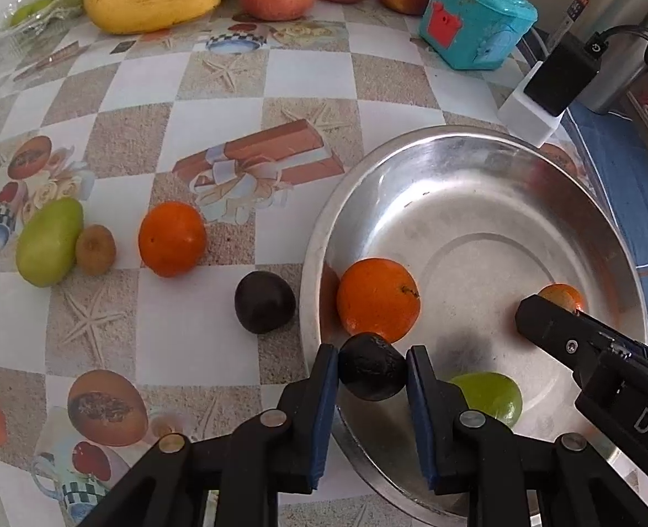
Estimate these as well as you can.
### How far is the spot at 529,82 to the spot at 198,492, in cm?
32 centimetres

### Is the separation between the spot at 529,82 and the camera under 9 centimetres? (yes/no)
no

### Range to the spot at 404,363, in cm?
12 centimetres

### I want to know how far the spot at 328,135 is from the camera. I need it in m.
0.21 metres

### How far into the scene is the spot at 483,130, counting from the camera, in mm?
188 millimetres

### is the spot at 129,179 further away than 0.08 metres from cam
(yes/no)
yes

